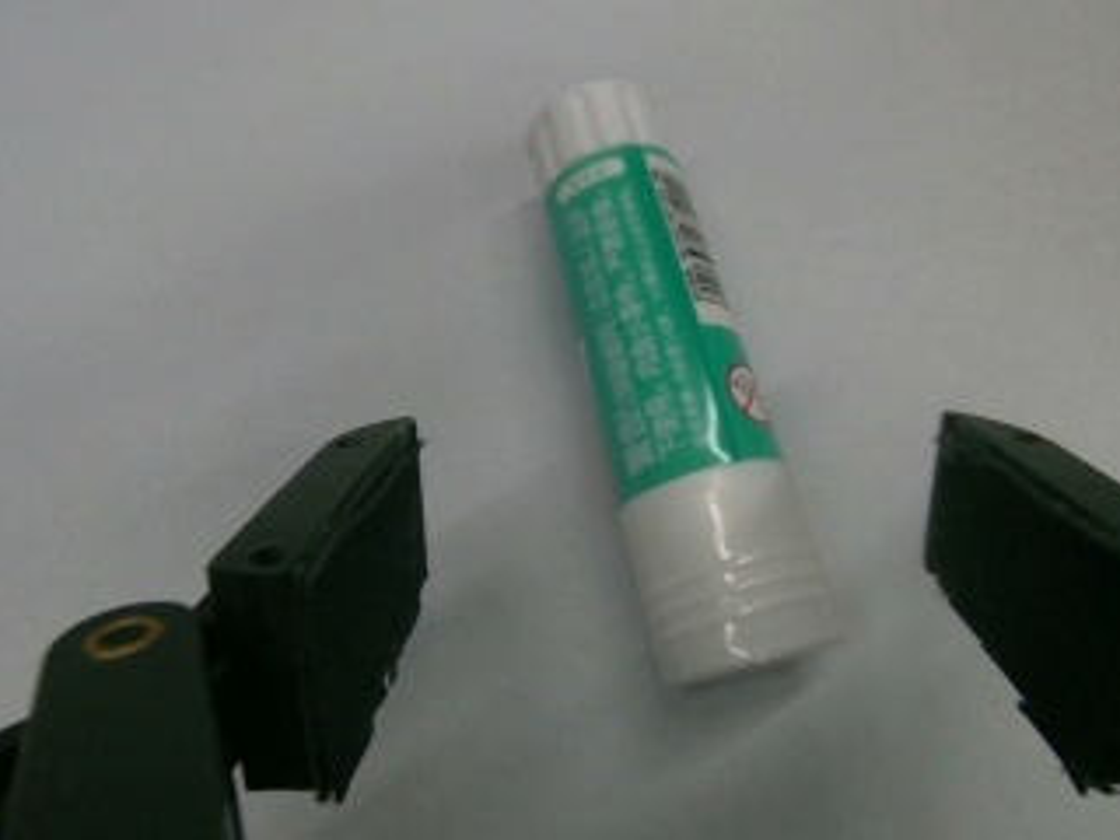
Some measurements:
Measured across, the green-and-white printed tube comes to 2.2 cm.
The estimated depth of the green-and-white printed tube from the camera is 9.7 cm.
